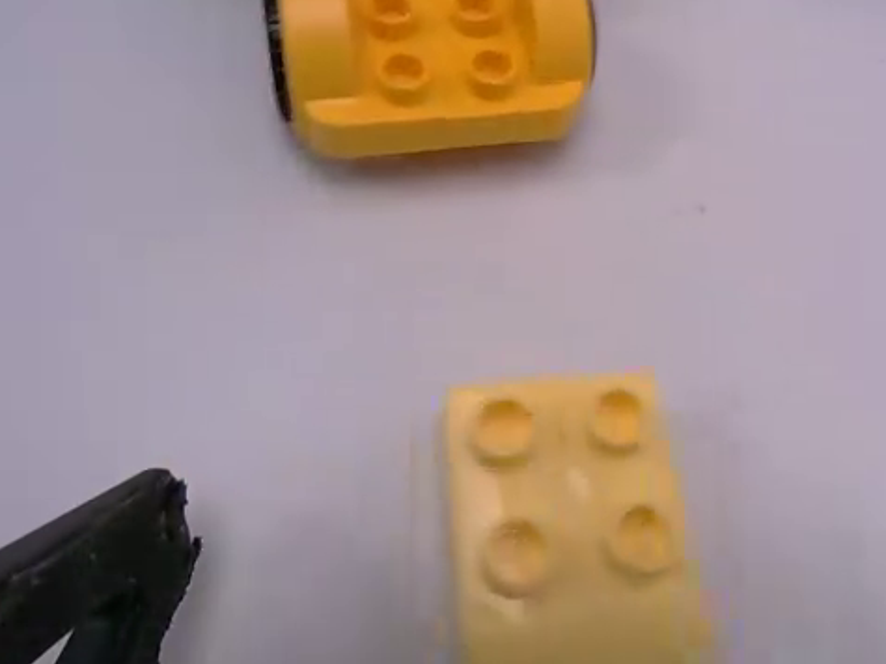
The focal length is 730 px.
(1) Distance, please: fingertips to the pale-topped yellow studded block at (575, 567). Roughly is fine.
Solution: around 1 cm
